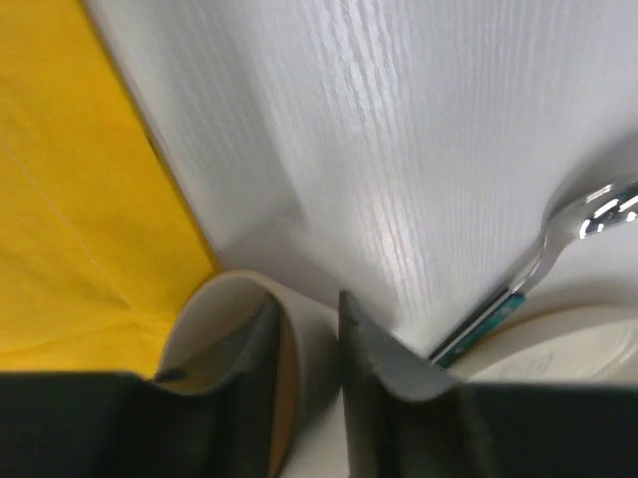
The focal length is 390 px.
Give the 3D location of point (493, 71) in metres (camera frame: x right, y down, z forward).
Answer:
(0.061, -0.060, 0.135)

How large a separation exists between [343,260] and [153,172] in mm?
94

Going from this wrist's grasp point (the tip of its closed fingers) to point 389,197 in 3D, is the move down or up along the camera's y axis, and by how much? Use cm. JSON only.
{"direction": "up", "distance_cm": 3.9}

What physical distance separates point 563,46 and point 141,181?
15.4 centimetres

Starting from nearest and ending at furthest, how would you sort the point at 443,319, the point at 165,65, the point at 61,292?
the point at 165,65
the point at 61,292
the point at 443,319

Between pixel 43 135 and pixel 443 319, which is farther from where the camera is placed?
pixel 443 319

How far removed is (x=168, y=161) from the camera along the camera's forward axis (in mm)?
134

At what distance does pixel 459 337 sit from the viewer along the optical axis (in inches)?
10.17

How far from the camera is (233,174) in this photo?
143 mm

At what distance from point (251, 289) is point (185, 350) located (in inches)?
1.74

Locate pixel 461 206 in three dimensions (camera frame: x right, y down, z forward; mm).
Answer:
(65, -16, 179)

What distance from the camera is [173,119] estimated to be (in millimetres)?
124

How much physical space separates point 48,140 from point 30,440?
4.67 inches

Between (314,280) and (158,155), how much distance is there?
3.74 inches

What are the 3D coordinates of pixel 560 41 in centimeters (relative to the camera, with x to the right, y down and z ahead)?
(8.3, -6.9, 13.2)

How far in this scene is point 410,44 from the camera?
123mm

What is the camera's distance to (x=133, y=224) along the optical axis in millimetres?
148

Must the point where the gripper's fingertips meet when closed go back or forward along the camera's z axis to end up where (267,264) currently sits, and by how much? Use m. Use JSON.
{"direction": "forward", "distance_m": 0.031}

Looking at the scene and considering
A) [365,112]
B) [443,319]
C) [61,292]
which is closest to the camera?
[365,112]

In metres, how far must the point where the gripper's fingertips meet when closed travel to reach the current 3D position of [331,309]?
0.06

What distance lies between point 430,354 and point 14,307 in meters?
0.24

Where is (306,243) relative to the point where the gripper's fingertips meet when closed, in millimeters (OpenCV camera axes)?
(-2, -20, 26)

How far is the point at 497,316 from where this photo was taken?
239 millimetres

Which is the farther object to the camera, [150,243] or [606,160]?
[606,160]

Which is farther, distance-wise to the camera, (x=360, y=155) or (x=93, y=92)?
(x=360, y=155)

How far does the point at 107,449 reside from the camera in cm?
3.1

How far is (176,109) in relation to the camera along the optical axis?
122mm
